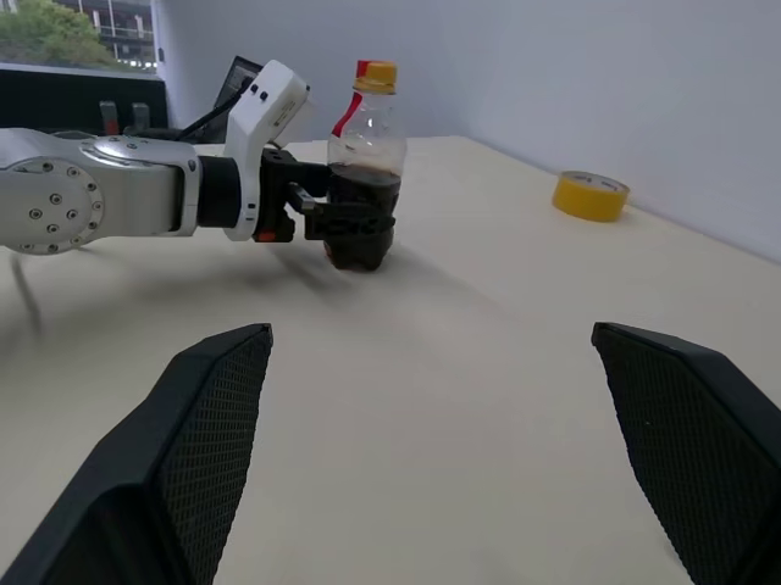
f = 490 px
Do you know how wide the yellow cap @ (375, 78) is? Answer: 2.7 cm
The dark drink @ (356, 183) — depth? Answer: 35.8 cm
What is the depth value of the bottle @ (367, 143)? Answer: 35.1 cm
